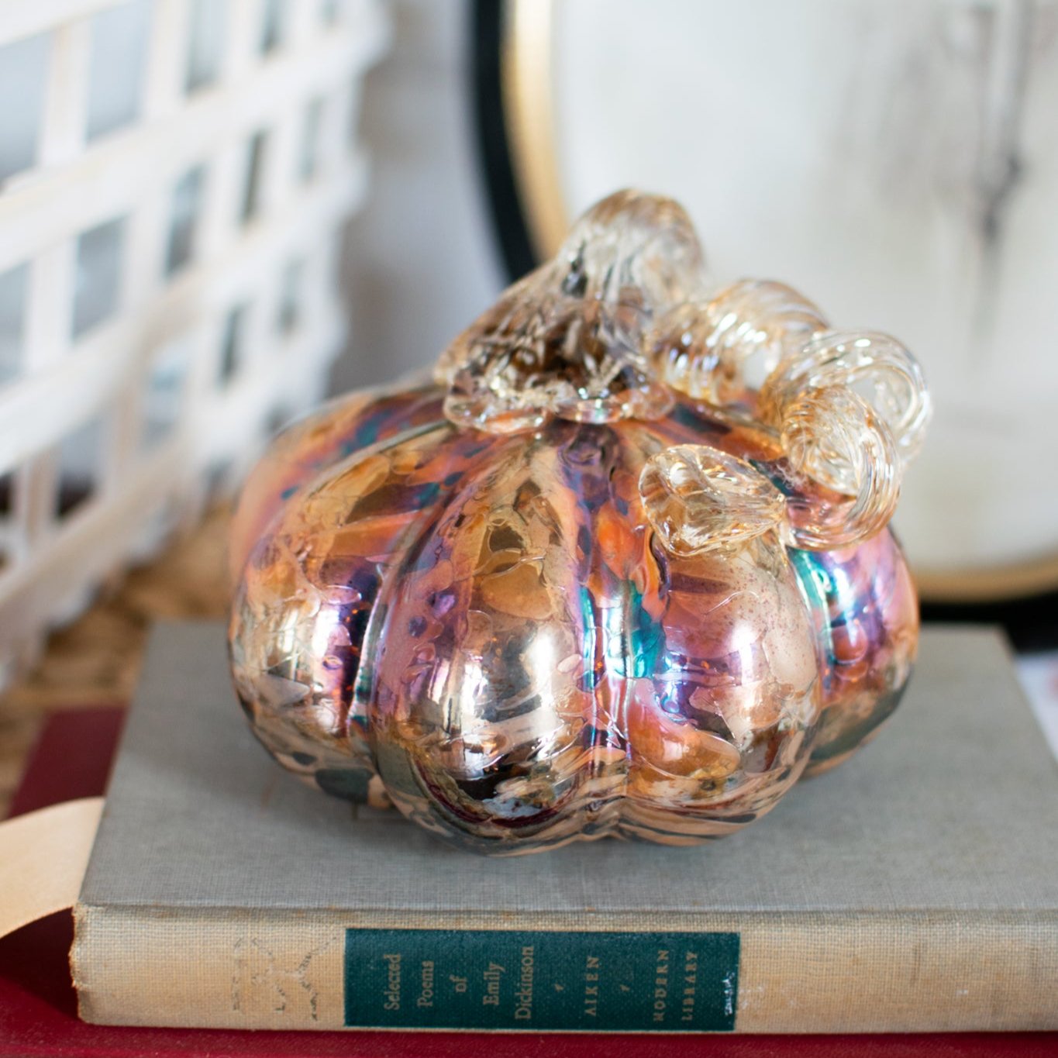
The estimate for the length of the green spine label at x=539, y=980 is 7.2 centimetres.
From where the picture was taken, the blown glass pumpkin at x=591, y=556 is about 38.0 centimetres away.
Measured across, the blown glass pumpkin at x=591, y=556 comes to 13.5 centimetres.
From the viewpoint of this photo, the green spine label at x=539, y=980 is 39.7 centimetres away.
